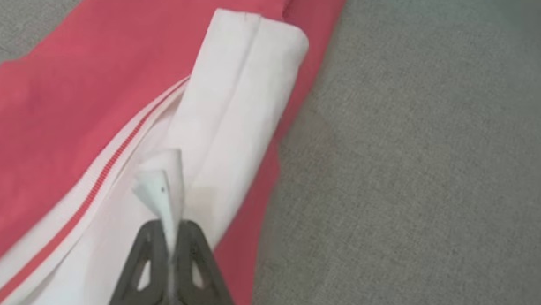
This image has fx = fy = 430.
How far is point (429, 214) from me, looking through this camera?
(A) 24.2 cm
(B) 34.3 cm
(A)
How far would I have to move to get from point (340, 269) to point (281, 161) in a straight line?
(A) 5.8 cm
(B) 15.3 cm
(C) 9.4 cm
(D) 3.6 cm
(A)
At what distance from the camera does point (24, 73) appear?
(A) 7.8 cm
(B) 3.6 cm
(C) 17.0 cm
(C)
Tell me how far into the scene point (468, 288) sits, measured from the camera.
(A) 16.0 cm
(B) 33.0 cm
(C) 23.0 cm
(C)
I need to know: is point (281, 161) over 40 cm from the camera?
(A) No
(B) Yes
(A)
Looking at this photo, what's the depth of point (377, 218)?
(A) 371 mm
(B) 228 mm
(B)
